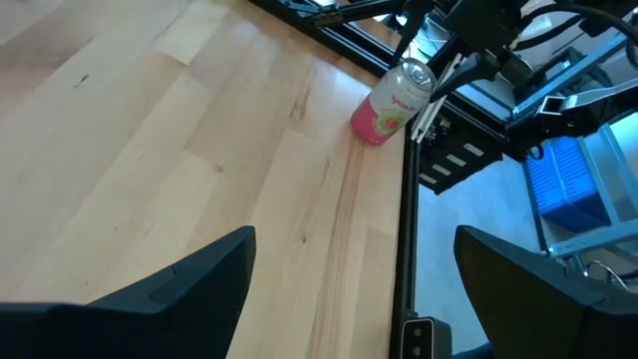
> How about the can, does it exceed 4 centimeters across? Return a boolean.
true
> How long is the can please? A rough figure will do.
approximately 13 centimeters
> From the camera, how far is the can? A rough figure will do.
approximately 41 centimeters
